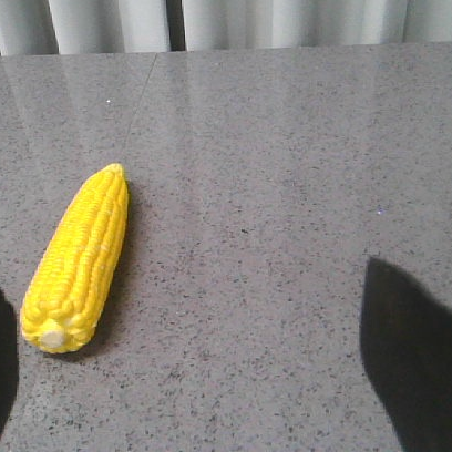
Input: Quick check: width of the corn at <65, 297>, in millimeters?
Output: About 45mm across.
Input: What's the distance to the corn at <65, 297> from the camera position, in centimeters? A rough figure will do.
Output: Maybe 32cm.
